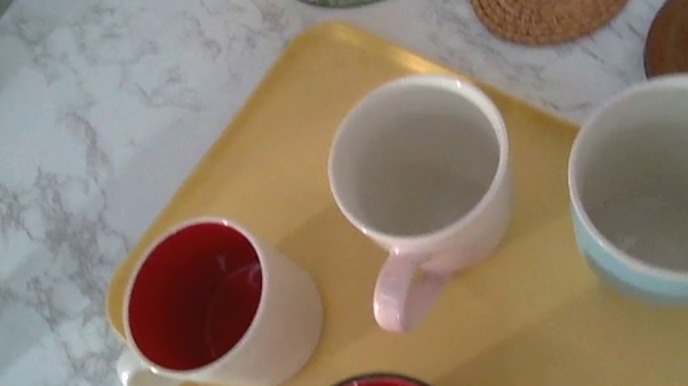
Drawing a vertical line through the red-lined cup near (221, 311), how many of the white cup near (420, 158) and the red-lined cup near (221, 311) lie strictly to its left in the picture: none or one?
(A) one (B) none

(B) none

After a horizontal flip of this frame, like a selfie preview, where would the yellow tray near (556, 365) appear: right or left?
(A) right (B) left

(B) left

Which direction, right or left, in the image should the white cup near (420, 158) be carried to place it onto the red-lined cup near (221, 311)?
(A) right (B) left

(B) left

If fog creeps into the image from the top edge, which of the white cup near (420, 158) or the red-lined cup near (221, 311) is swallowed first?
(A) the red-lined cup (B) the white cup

(B) the white cup

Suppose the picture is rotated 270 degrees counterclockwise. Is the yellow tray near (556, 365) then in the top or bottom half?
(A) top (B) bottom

(B) bottom

